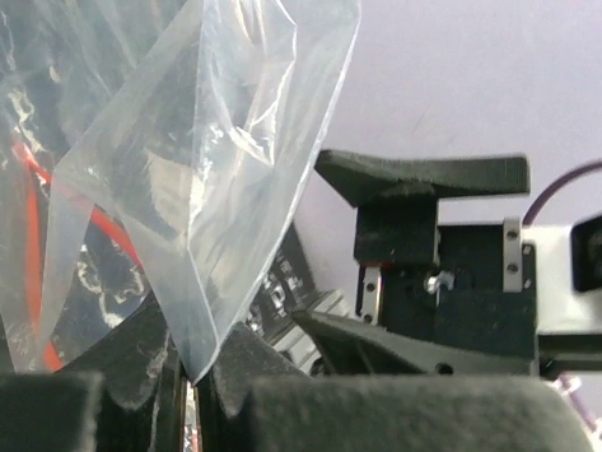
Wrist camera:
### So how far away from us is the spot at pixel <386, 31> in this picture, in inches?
28.6 in, roughly.

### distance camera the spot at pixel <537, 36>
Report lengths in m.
It's 0.667 m away.

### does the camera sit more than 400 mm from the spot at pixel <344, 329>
No.

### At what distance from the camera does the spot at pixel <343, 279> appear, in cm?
Somewhere near 85.6 cm.

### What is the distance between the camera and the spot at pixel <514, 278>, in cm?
Maybe 32.3 cm.

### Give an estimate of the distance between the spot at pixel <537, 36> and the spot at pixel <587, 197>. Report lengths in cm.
~19.1 cm

